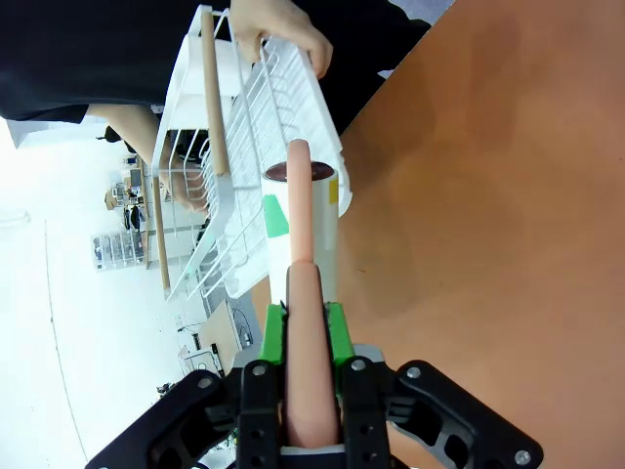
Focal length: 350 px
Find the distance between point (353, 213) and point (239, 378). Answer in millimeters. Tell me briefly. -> About 513 mm, straight-line.
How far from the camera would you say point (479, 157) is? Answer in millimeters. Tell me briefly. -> 377 mm.
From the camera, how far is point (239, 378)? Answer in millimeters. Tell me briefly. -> 108 mm, roughly.
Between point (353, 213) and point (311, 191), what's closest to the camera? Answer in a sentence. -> It looks like point (311, 191) is nearer.
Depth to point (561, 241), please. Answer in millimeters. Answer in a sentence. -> Point (561, 241) sits about 301 mm away.
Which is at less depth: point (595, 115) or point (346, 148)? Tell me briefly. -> Point (595, 115).
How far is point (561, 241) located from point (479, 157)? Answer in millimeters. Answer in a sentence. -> I get 138 mm.
